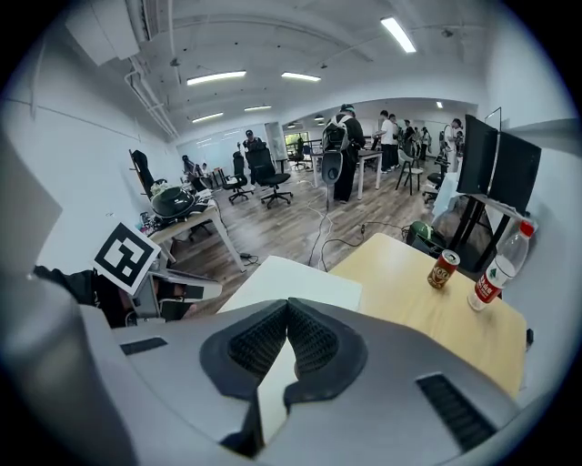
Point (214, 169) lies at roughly 4933mm from the camera.
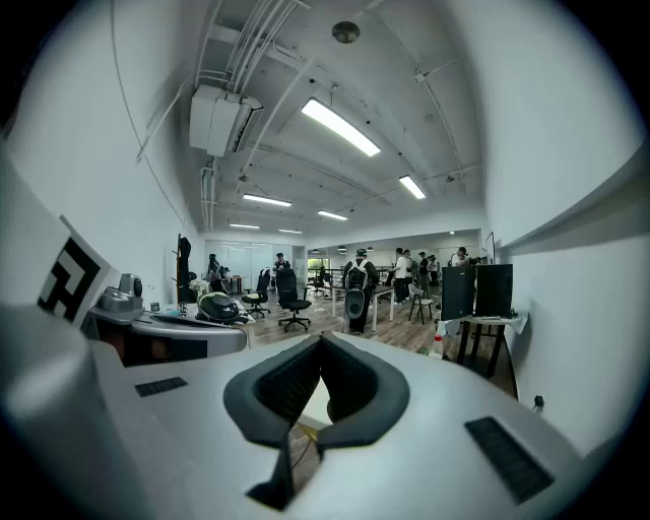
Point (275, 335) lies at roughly 2518mm from the camera.
